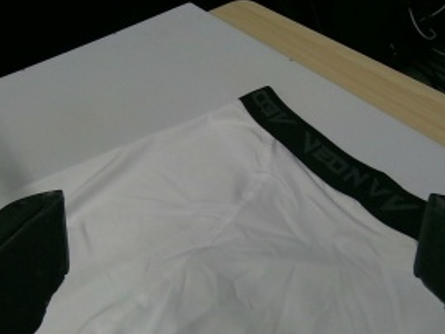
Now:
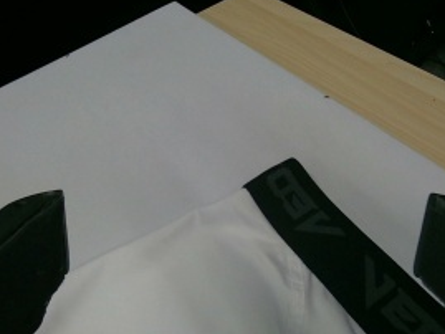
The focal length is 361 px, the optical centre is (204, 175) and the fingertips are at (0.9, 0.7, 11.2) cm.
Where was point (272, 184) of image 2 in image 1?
[255, 98]
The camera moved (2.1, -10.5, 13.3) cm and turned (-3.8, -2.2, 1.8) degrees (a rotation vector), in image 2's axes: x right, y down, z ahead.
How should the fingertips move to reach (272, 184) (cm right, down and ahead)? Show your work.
Match in image 1: (255, 98)
Lens distortion: small
With the camera's turn undone = (255, 98) rotated by (3.8, 2.2, -1.8) degrees = (267, 70)
Disparity in y = 70 - 184 = -114 px
Pixels from centre = 70 - 175 = -105 px
Depth = (focal length × move down - pixels from centre × move ahead) / disparity = (361 × (-10.5) - (-105) × 13.3) / (-114) = (-3790.5 - (-1396.5)) / (-114) = -2394 / (-114) = 21.0 cm
Right of the camera = (x - centre x) × depth / focal length = (272 - 204) × 21.0 / 361 = 4.0 cm
Down from the camera = (y - centre y) × depth / focal length = (184 - 175) × 21.0 / 361 = 0.5 cm
From the fingertips = (right, down, depth) - fingertips = (4.0, 0.5, 21.0) - (0.9, 0.7, 11.2) = (3.1, -0.2, 9.8) cm
Between the fingers? no
